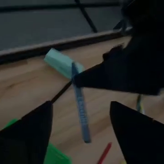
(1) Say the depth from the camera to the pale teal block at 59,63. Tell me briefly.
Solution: Close to 0.415 m.
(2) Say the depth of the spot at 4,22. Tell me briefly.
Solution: Close to 1.391 m.
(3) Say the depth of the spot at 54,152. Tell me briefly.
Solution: Close to 0.304 m.
